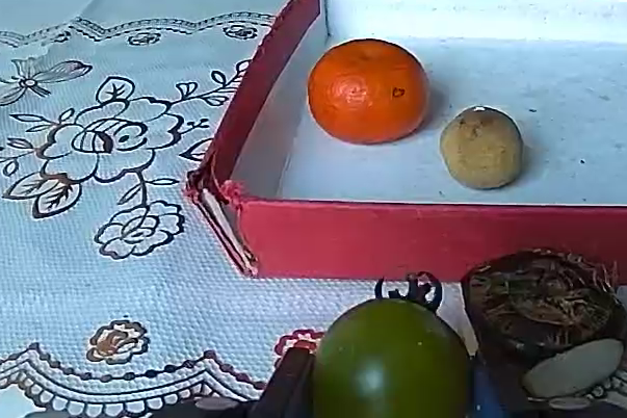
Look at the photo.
[request] Which object has less sideways clearance from the picture's right border, the small tan fruit at pixel (480, 146) or the orange mandarin at pixel (368, 92)?
[reply] the small tan fruit
[request] Tap the orange mandarin at pixel (368, 92) on its side farthest from the small tan fruit at pixel (480, 146). Does it scoot left or right as the camera sees it?
[reply] right
[request] If the brown cut root at pixel (545, 309) stays put and the dark green tomato at pixel (390, 385) is nudged sideways toward it, is the dark green tomato at pixel (390, 385) nudged right or left?
[reply] right
[request] If the arm reached for the image centre instead of the brown cut root at pixel (545, 309), which way would it be off from the brown cut root at pixel (545, 309), left or right?
[reply] left
[request] Suppose the image is rotated 180 degrees. Which of the dark green tomato at pixel (390, 385) or the small tan fruit at pixel (480, 146) would end up nearer the top edge?
[reply] the dark green tomato
